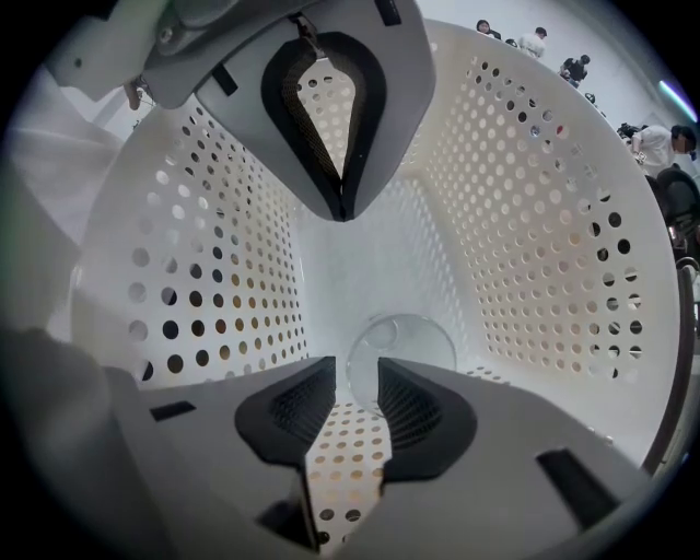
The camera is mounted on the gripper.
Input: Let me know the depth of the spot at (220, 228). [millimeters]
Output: 111
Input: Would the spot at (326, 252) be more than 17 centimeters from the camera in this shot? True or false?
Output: true
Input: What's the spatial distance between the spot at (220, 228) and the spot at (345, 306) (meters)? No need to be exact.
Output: 0.17
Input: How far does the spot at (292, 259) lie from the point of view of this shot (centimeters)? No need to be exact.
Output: 22
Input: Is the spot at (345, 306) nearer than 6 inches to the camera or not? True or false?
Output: false
